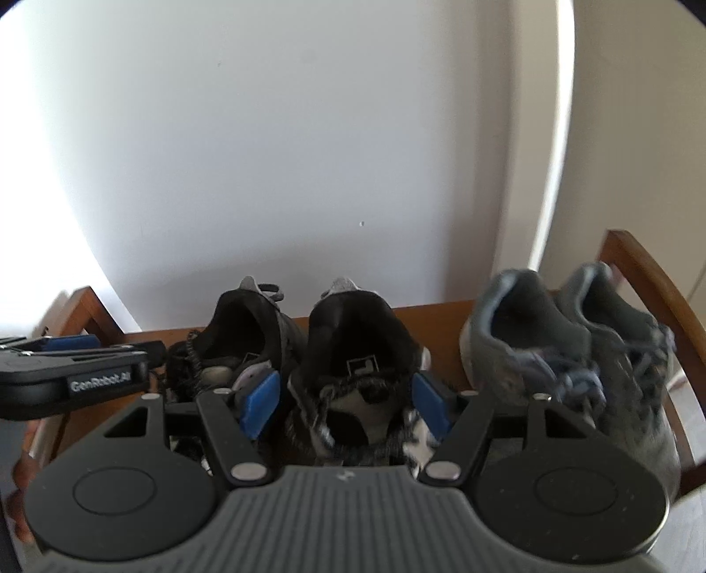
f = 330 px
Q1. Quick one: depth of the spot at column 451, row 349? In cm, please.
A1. 31.7

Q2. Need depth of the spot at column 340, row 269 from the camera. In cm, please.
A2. 44.0

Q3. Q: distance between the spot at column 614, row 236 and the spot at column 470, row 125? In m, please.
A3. 0.210

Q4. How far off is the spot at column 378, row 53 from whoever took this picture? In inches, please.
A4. 9.8

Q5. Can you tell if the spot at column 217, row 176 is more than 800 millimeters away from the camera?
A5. No.

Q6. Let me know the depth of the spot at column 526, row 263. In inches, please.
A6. 15.4

